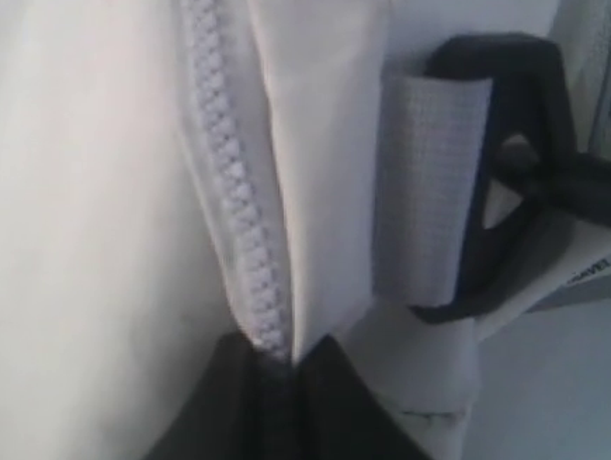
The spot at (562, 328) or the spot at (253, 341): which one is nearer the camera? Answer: The spot at (253, 341)
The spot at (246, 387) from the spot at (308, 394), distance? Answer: 0.009 meters
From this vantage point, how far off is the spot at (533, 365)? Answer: 0.236 meters
